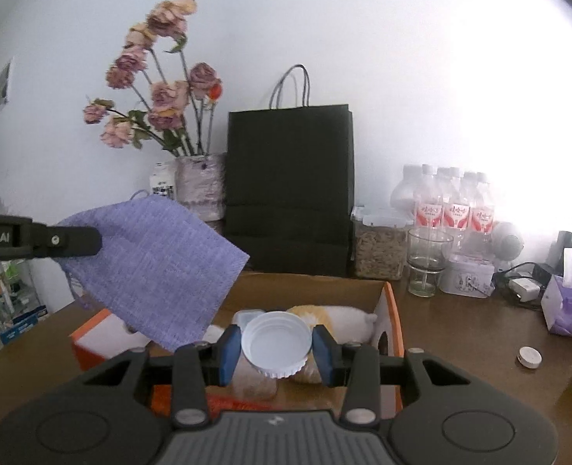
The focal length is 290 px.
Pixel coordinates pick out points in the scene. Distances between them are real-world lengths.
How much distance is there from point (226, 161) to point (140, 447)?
0.572 meters

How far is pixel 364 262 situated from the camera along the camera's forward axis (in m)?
0.537

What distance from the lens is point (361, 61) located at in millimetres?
532

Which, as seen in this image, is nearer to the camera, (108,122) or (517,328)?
(517,328)

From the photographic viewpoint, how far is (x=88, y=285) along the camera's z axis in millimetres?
150

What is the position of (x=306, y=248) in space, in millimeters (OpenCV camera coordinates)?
(40, 31, 557)

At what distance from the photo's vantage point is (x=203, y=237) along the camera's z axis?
0.651ft

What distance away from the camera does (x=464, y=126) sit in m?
0.500

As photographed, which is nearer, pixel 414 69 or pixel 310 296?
pixel 310 296

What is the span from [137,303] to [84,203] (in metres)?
1.016

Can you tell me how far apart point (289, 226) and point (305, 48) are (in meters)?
0.409

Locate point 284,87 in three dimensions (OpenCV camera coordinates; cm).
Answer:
(-0.2, -32.9, 59.8)

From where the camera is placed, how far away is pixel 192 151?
58.4cm

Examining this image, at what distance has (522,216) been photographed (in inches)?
19.51

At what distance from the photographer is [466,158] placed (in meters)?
0.516

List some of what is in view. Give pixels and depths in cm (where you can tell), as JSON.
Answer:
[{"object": "white plastic lid", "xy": [276, 341], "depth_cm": 13.4}, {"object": "box", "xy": [390, 316], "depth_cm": 29.4}, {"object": "black paper bag", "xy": [289, 185], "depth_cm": 54.2}, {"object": "pouch", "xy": [159, 262], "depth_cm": 17.6}, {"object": "glass", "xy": [427, 265]}, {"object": "tissue pack", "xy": [565, 309]}]

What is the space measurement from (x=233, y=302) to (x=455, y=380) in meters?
0.390
